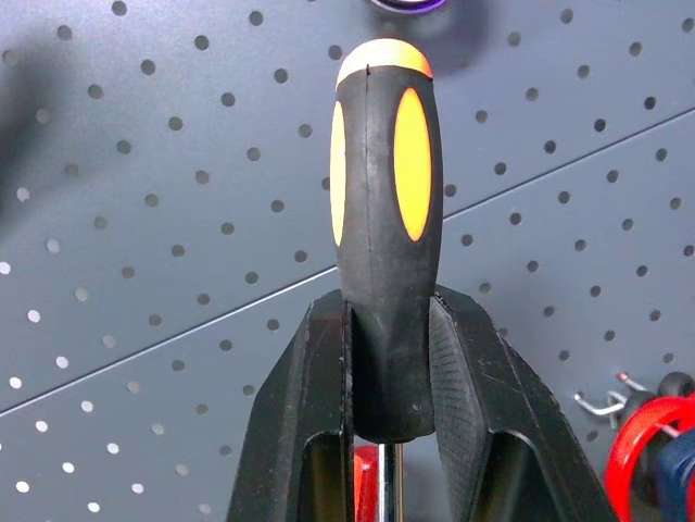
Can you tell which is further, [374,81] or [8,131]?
[8,131]

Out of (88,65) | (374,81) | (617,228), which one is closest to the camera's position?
(374,81)

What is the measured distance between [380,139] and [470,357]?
4.4 centimetres

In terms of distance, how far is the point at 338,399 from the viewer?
6.4 cm

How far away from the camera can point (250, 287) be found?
21.9 centimetres

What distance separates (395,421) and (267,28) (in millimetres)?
180

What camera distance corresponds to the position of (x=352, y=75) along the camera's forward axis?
0.088 meters

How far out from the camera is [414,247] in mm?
84

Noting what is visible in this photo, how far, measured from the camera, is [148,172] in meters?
0.198

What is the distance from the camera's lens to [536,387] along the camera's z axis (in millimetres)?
67

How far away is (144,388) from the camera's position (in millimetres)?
227

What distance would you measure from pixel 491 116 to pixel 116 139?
0.583 ft

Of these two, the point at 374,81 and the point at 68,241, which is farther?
the point at 68,241

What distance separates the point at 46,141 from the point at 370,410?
196mm

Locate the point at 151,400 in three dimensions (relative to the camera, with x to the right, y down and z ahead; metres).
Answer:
(-0.105, 0.074, 0.228)

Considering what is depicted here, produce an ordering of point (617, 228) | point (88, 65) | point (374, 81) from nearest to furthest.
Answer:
1. point (374, 81)
2. point (88, 65)
3. point (617, 228)

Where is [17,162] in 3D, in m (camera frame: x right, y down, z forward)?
(-0.151, -0.046, 0.193)

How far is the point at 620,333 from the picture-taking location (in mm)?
240

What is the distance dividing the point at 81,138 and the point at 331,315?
175 mm

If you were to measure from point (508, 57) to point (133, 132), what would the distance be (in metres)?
0.180

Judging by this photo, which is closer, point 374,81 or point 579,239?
point 374,81

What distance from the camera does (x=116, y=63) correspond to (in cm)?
18.9

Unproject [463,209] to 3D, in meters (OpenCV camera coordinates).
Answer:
(0.060, -0.028, 0.219)
